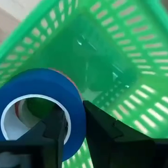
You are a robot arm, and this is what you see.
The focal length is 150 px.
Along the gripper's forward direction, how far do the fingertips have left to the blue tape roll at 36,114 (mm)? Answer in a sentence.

Moving straight along its axis, the tool tip reaches the level of the blue tape roll at 36,114 after 20 millimeters.

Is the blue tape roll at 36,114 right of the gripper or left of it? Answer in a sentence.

Aligning the TCP with the blue tape roll at 36,114 requires a shift to the left.

